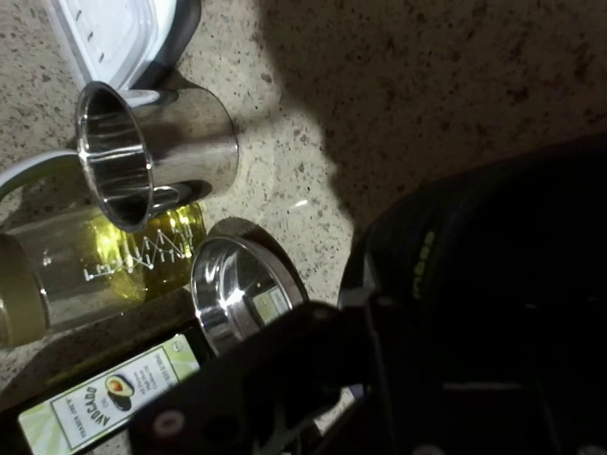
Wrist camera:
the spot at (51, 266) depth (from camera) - 340 mm
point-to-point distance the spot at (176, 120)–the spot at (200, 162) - 32 mm
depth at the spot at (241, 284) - 400 mm
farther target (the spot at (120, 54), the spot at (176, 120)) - The spot at (120, 54)
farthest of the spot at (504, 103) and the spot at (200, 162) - The spot at (200, 162)
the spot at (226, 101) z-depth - 353 mm
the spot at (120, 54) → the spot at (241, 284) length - 229 mm
